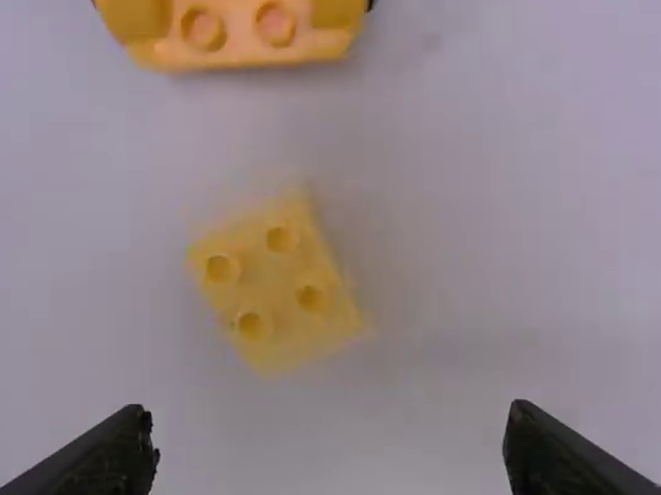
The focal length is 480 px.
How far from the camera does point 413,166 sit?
0.128 metres

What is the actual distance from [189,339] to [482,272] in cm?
8.7

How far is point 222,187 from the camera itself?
5.09 inches

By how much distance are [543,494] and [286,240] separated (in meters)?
0.072

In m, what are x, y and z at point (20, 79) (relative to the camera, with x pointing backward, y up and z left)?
(-0.121, 0.043, 0.079)

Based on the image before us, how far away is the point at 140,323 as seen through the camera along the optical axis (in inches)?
5.52

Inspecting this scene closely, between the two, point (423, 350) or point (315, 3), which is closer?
point (315, 3)

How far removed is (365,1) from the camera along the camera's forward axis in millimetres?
95

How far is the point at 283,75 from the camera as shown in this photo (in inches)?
4.79

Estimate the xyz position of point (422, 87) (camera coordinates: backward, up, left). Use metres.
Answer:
(-0.123, 0.041, -0.023)

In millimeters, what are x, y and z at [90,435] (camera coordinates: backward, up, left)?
(-77, -31, 39)

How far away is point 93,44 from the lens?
119 mm

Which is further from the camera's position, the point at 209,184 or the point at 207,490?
the point at 207,490

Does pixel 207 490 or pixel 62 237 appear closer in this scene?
pixel 62 237

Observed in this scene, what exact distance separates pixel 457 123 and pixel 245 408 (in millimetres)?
104

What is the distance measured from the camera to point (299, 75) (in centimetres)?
12.2

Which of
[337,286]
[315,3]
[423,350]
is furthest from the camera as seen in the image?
[423,350]

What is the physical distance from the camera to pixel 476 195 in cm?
13.1

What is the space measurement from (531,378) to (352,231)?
0.238 feet

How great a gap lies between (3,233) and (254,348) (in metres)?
0.079

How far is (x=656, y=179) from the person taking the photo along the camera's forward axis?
0.427 ft

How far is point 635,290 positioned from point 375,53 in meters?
0.100

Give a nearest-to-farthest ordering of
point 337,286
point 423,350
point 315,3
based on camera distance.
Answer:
point 315,3 < point 337,286 < point 423,350
